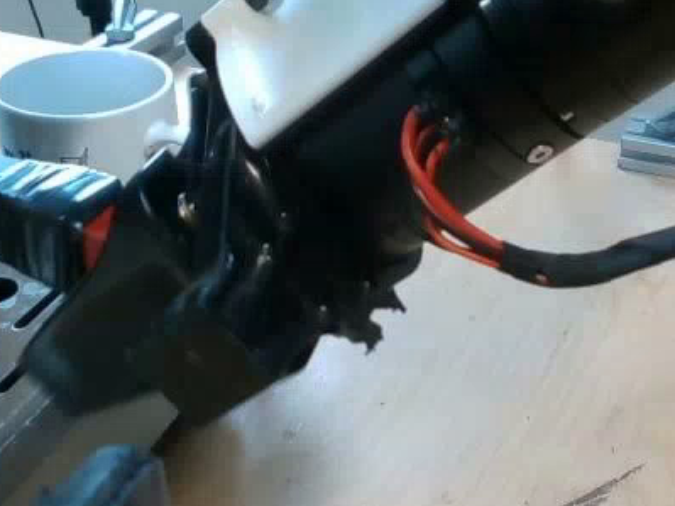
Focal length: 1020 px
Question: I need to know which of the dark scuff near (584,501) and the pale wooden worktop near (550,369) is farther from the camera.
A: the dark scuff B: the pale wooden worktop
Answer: B

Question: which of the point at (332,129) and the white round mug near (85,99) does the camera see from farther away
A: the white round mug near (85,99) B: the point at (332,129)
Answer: A

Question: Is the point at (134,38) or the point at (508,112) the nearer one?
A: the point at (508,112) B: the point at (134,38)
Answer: A

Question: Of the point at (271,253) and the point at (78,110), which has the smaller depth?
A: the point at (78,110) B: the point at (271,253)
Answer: B

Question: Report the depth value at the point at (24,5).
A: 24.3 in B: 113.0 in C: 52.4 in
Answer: C

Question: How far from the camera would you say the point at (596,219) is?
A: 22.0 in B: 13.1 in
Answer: A

